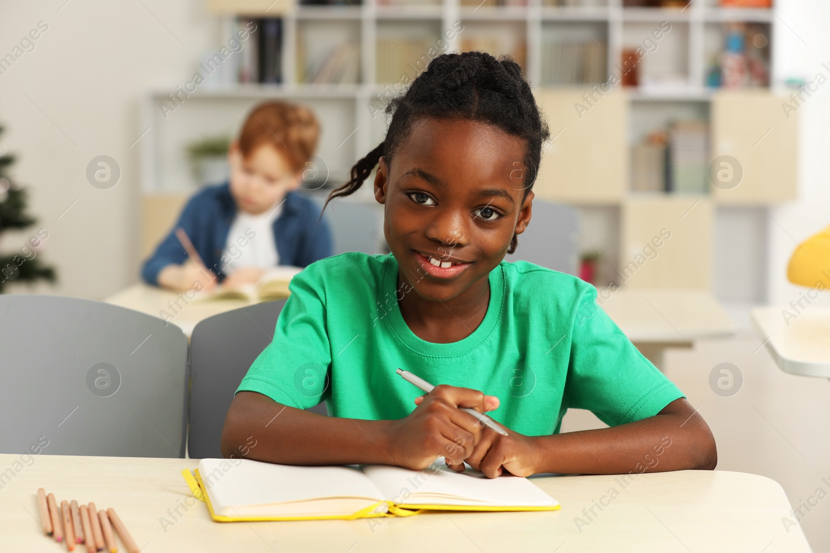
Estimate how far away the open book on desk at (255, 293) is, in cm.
275.1
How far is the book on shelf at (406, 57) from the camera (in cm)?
582.3
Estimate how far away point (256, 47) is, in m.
5.828
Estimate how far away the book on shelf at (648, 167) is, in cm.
589.6
